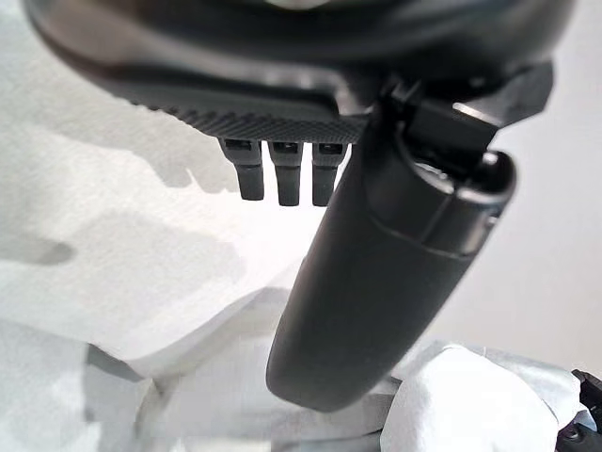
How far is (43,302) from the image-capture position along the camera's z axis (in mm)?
241

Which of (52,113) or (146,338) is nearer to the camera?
(52,113)

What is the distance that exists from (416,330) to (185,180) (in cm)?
23.2

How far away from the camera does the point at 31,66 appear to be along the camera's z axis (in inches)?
6.98

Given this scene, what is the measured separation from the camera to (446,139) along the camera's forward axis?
0.051 m

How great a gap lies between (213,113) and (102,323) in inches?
11.79

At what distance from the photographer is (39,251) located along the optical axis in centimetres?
21.9

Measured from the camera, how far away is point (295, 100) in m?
0.054

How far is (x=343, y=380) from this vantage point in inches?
2.96

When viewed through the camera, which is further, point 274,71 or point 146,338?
point 146,338

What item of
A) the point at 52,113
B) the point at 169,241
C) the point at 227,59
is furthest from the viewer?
the point at 169,241

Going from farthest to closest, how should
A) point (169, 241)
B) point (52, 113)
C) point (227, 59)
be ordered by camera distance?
point (169, 241)
point (52, 113)
point (227, 59)

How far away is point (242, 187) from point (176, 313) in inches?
7.89

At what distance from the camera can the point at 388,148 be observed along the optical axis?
0.165ft

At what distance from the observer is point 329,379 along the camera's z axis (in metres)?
0.076

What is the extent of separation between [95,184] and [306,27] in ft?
0.784

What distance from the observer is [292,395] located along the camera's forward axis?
86mm

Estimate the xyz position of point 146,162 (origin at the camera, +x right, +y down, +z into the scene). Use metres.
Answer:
(-0.131, -0.058, 0.224)

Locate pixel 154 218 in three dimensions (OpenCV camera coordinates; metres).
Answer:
(-0.138, -0.016, 0.247)

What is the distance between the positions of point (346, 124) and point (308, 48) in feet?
0.070

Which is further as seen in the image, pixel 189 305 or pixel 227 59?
pixel 189 305

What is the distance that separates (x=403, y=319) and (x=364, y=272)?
0.58 inches

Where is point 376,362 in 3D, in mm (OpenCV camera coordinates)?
(15, 30, 70)
